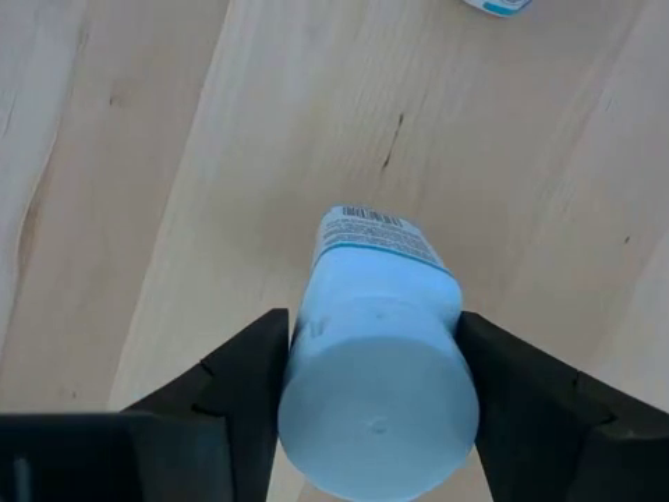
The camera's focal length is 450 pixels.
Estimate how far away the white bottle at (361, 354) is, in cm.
8.8
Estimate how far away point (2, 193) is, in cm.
17.7
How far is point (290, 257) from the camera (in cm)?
18.2
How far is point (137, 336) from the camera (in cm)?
19.0
